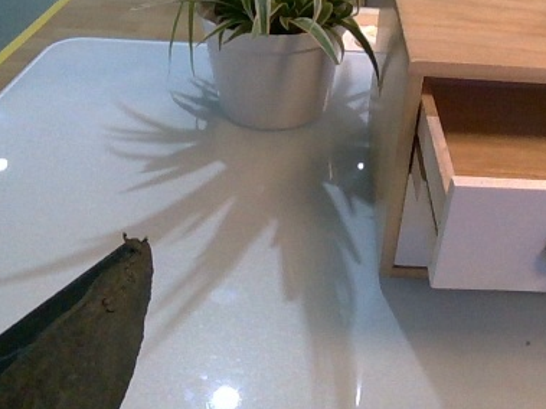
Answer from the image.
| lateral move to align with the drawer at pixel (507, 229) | Right by 3.4 inches |
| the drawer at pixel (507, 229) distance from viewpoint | 12.3 inches |
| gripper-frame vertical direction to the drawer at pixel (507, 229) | Down |
